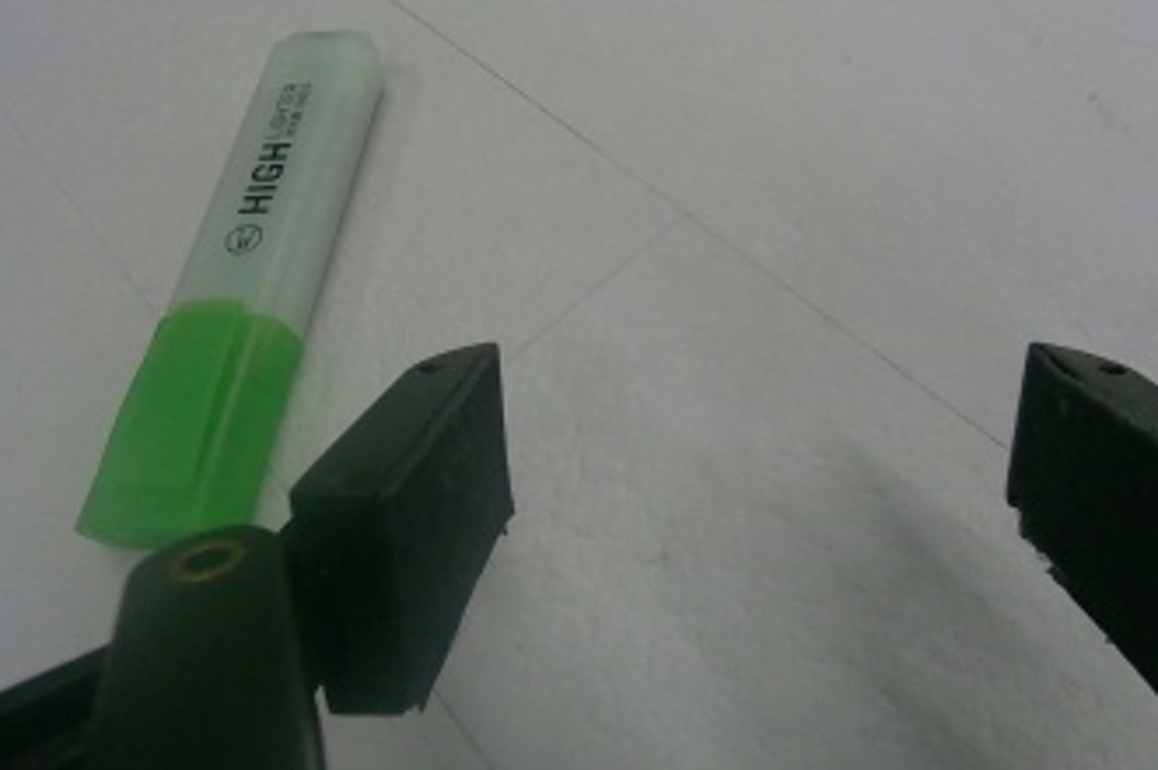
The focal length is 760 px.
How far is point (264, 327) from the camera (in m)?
0.14
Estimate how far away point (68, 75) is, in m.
0.20
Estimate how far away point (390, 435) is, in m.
0.07
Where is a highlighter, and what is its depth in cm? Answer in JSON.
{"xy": [183, 460], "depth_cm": 12.2}
